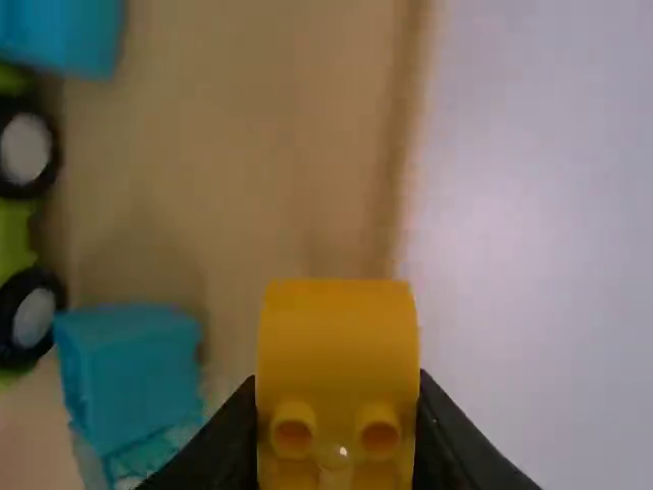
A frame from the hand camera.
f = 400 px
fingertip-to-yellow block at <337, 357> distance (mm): 24
